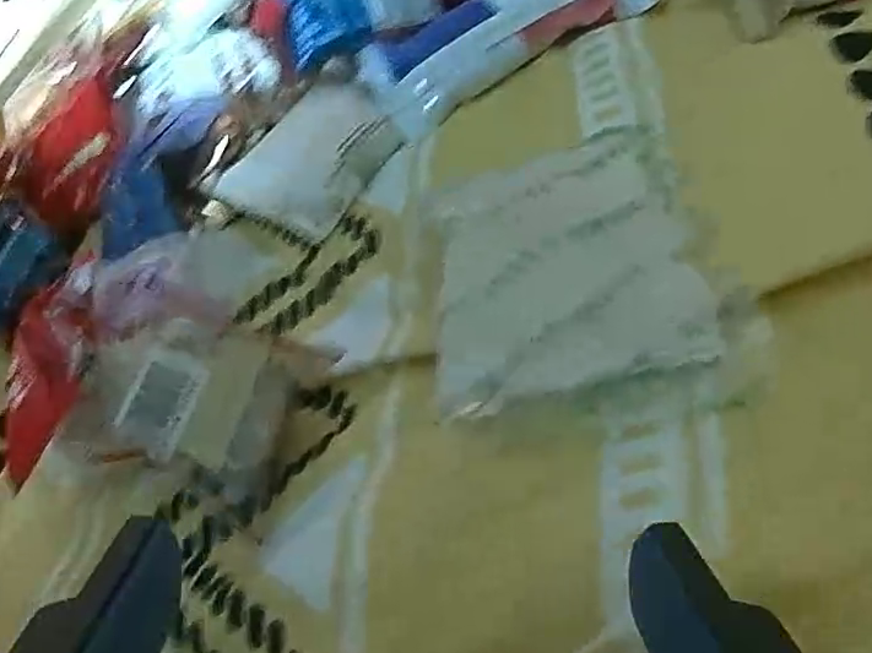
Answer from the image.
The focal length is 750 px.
[request] In a horizontally flipped copy of this photo, which side would the flat pale pack be on compared with the barcode, left or right? Format: JSON
[reply] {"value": "left"}
[request] Which way would a fan aimed from the barcode at the flat pale pack push the air, left or right as seen by the camera? Format: JSON
[reply] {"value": "right"}
[request] If you crop this photo from the top edge downward, is the flat pale pack the last of the two to be cut away, compared with the barcode? Format: JSON
[reply] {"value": "no"}
